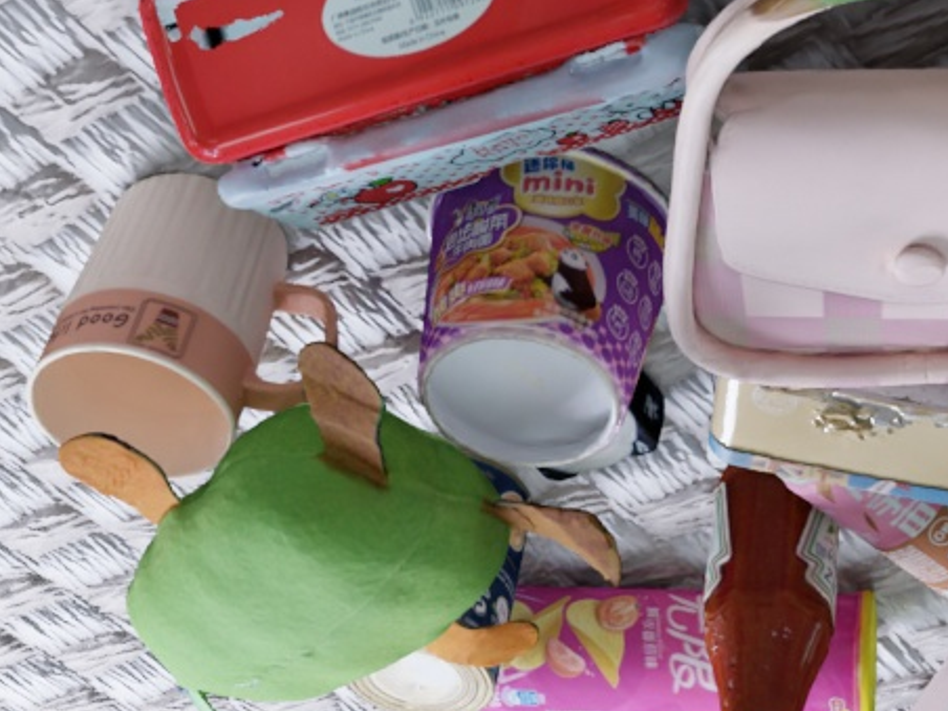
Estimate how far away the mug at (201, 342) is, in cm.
80.7
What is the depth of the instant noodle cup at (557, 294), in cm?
78.9
